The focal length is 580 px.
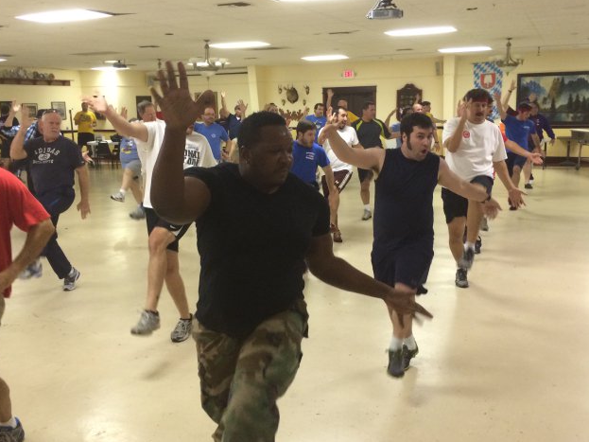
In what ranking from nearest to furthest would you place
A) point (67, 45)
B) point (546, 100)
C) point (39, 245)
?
point (39, 245) → point (67, 45) → point (546, 100)

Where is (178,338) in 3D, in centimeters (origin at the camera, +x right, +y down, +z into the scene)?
(-80, 81, 401)

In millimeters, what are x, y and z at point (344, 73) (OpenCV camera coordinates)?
(1580, -4665, 18541)

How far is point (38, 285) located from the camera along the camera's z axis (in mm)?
5396

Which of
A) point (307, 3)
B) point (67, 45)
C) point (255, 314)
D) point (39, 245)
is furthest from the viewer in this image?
point (67, 45)

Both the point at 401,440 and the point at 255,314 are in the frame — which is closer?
the point at 255,314

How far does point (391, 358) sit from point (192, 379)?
1.19m

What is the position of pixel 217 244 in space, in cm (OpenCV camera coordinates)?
(-24, 7, 180)

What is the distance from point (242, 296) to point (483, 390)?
2.04 meters

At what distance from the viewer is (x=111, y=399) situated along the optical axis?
3.19 m

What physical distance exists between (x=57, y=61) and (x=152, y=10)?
8.80 metres

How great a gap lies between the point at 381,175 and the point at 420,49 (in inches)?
488

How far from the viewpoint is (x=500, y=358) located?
3.74 metres

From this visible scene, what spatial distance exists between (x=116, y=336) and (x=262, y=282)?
2.65 meters

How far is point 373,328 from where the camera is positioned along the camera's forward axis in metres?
4.29

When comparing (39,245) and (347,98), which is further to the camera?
(347,98)

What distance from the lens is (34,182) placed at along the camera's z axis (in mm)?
5112

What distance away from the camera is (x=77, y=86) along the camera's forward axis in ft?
65.3

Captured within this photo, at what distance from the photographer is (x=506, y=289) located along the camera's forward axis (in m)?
5.20

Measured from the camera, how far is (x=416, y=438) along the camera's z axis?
2813 mm

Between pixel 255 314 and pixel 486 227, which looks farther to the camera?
pixel 486 227

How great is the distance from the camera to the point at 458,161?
5302 mm

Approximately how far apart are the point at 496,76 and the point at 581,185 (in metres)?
6.17
